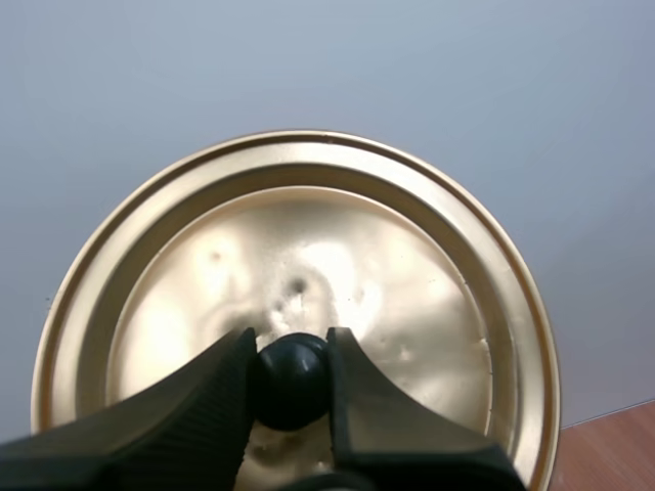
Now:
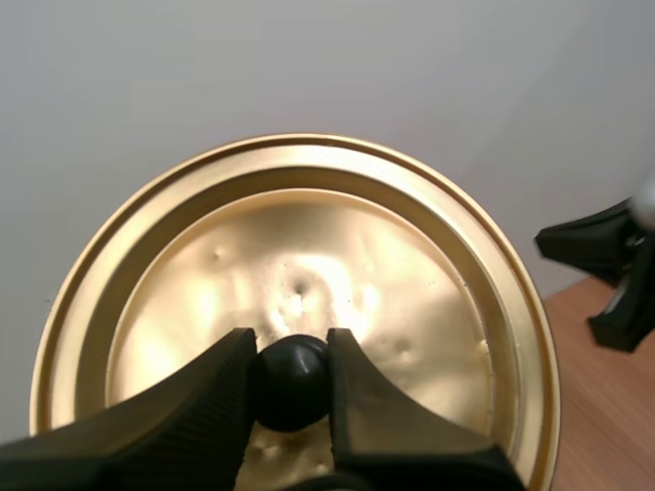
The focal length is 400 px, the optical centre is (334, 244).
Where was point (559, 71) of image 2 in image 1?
out of view
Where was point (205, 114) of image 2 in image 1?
hidden
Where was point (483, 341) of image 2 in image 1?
moved
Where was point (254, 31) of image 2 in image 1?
[354, 109]
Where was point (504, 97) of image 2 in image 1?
[600, 193]
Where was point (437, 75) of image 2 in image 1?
[531, 165]
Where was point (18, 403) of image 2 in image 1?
hidden
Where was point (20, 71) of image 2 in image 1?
[137, 128]
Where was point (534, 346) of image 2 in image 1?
moved
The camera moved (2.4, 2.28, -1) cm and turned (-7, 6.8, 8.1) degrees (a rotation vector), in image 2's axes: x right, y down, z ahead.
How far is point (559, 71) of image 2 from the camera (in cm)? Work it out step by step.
Same point in image 1: out of view, so can't triangulate
Depth by eye ≈ 42.5 cm
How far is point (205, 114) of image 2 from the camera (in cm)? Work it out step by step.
Same point in image 1: hidden, so can't triangulate
Depth by eye ≈ 32.2 cm
